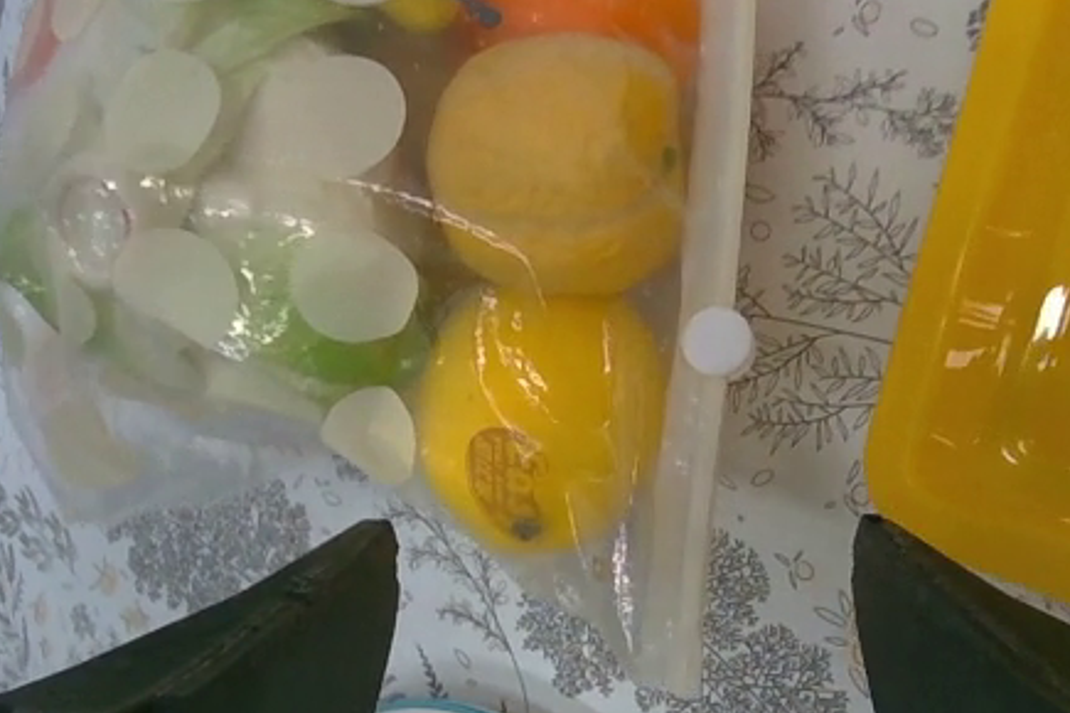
By my estimate, the yellow fruit at 559,170 is 20.7 cm from the camera.
To fit around the yellow fruit at 559,170, the fingers should spread 5.7 cm.
